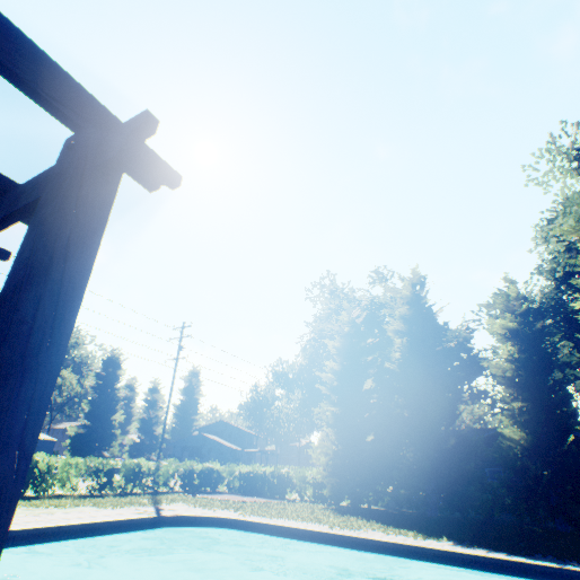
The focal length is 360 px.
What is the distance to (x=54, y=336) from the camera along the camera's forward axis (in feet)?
3.44

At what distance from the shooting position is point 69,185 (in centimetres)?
118

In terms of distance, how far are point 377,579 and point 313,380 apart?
3004 centimetres

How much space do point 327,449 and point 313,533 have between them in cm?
1016

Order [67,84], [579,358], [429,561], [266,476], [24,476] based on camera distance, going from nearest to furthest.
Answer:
[24,476], [67,84], [429,561], [266,476], [579,358]

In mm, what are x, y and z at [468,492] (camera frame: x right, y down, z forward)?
(8462, 9627, 16670)

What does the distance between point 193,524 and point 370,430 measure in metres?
10.5

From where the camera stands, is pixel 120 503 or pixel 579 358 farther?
pixel 579 358

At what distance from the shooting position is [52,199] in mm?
1194

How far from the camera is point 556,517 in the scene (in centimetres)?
1482

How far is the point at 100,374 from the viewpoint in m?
47.1

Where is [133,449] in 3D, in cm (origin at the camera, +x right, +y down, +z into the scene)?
(-2684, 2761, 6088)

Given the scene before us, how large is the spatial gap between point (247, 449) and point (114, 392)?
95.4 feet

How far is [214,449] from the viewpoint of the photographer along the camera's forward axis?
62506 mm

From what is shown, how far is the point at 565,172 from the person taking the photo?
88.2ft

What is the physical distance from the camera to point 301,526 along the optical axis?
495 inches

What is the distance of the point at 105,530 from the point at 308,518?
25.4 ft

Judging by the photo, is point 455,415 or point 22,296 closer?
point 22,296

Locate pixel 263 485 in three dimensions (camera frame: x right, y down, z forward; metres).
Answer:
(-1.85, 13.74, 24.62)

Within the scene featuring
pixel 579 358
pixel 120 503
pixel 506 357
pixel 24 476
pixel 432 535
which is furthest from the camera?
pixel 579 358

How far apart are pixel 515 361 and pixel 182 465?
21314 mm

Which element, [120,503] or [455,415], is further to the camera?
[455,415]

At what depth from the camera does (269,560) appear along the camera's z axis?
12455 mm
